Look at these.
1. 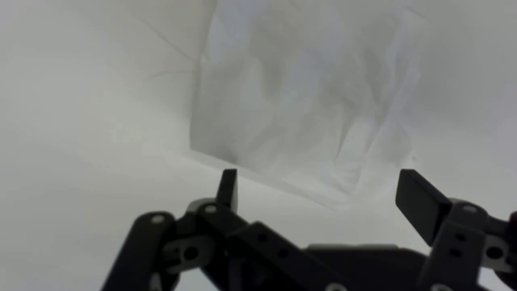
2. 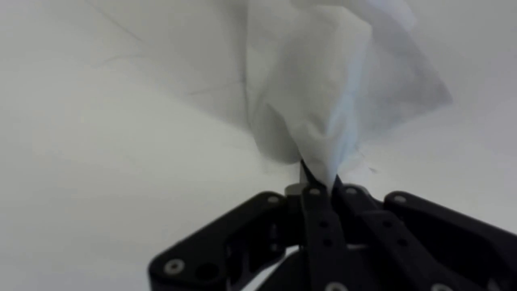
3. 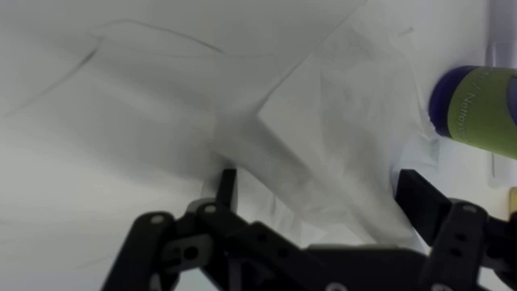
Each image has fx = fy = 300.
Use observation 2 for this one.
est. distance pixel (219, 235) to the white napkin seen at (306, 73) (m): 0.089
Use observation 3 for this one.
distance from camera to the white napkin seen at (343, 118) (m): 0.176
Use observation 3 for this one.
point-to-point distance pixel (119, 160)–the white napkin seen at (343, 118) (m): 0.123
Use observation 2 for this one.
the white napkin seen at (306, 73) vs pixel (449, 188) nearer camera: white napkin seen at (306, 73)
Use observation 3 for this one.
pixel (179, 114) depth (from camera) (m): 0.139
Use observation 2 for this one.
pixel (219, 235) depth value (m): 0.099
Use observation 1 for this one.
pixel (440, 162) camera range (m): 0.199
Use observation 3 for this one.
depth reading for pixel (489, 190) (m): 0.262
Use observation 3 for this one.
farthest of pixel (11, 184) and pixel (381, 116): pixel (381, 116)
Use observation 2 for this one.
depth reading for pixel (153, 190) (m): 0.181
